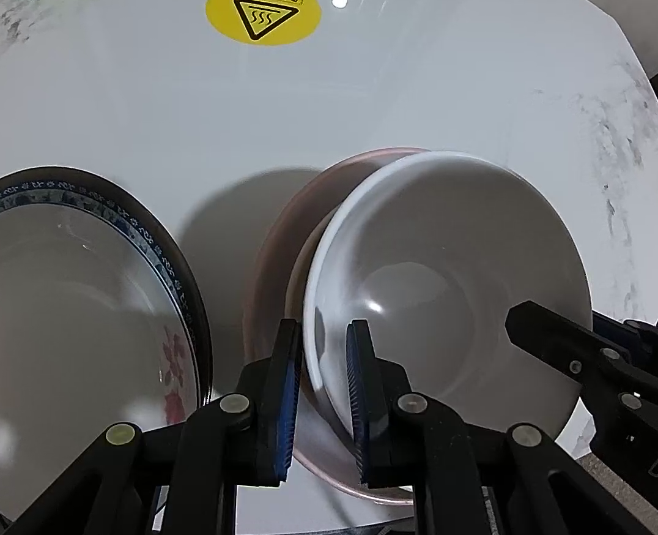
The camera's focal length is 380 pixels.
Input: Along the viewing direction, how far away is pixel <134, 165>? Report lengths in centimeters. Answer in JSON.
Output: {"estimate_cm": 20.6}
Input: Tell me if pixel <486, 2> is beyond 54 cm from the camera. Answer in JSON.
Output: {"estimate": false}
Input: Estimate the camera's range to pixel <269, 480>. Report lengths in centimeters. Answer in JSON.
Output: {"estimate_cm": 7.0}
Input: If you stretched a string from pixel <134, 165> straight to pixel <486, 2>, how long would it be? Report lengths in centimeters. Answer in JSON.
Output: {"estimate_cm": 42.8}
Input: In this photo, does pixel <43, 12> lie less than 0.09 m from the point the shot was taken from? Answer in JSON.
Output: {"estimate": false}
